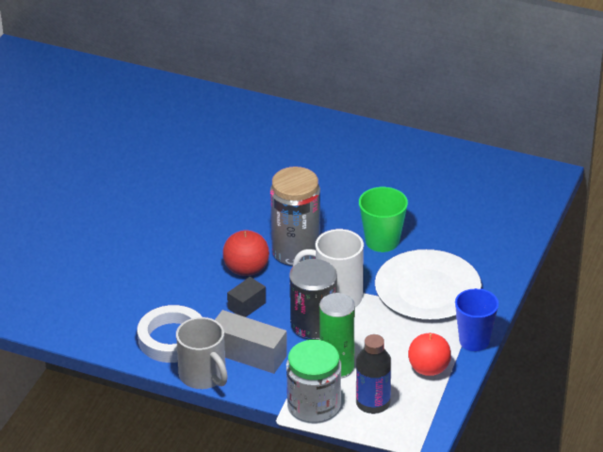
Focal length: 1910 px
The direct distance between the block @ (252, 342) and the cup @ (382, 217) works out to 0.3 m.
The depth of the cup @ (382, 217) is 3.1 m.
Seen from the camera, of the surface at (236, 314) and the surface at (8, 444) the further one is the surface at (8, 444).
The camera is separated from the block @ (252, 342) by 2.9 m.
Along the camera's viewing axis, the jar @ (294, 213) is 3.1 m out.
The distance between the lens and the surface at (292, 273) is 3.0 m.
